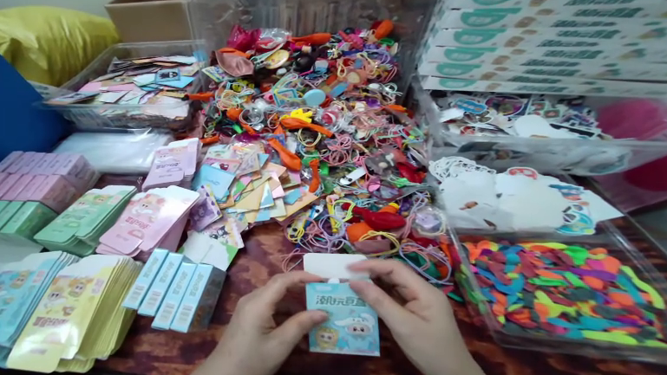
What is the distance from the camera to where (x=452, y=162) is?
0.52 metres

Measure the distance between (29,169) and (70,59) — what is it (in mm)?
530

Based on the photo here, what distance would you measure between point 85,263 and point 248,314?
0.26 metres

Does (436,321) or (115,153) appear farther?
(115,153)

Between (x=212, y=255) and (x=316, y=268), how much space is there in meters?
0.19

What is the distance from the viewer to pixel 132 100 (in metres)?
0.51

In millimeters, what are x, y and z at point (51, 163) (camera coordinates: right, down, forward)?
(-497, -51, 363)

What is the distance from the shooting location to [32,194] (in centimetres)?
31.9

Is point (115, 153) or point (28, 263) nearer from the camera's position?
point (28, 263)

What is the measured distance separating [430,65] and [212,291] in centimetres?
60.1

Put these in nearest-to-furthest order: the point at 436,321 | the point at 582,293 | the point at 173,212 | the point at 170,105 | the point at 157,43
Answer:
1. the point at 436,321
2. the point at 173,212
3. the point at 582,293
4. the point at 170,105
5. the point at 157,43

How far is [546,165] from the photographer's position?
59.4cm

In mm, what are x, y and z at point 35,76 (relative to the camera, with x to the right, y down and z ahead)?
(-751, -378, 483)

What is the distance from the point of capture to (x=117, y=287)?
297 mm

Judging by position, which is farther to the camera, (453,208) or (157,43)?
(157,43)

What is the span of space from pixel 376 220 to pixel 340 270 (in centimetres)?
14.4

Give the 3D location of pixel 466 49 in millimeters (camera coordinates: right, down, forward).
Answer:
(203, -297, 501)

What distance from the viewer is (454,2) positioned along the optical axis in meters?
0.45

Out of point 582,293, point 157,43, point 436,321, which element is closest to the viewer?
point 436,321

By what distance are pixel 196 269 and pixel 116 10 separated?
0.91 m

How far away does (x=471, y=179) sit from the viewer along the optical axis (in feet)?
1.66

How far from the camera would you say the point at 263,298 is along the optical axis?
0.26 meters

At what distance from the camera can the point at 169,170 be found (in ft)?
1.41
